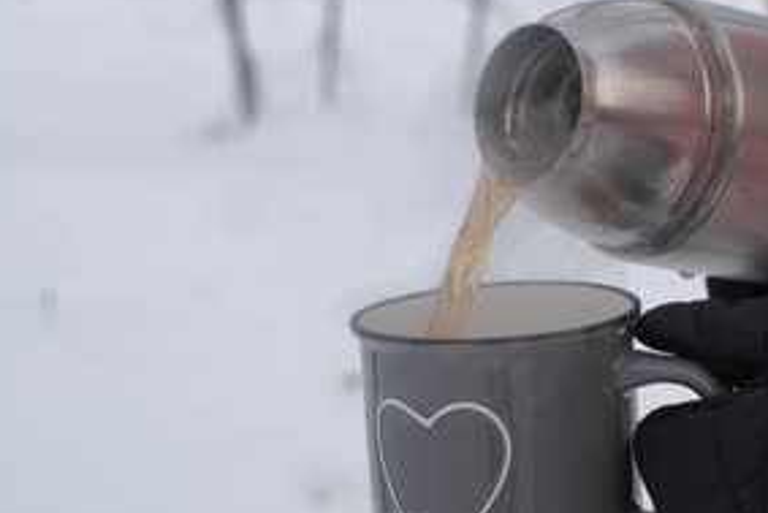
[request] How far from the camera would you say the mug rim is? Answer in inches. Just the number.
[reply] 22.3
[request] how far away is the spot at pixel (x=641, y=340) from the camera in this shot
Answer in inches. Just the number.
[reply] 23.8
[request] Is the separation between the stainless steel thermos and the camera under 33 in? (Y/N)
[reply] Y
[request] What's the range from the camera to the spot at pixel (x=541, y=166)? Answer in inches. Just the number.
[reply] 22.8
[request] What's the camera's distance to the spot at pixel (x=522, y=381)? Answer in inches. Just the number.
[reply] 22.5
[request] I'd like the distance from the camera to the spot at pixel (x=557, y=109). Answer in inches. Just the number.
[reply] 23.2
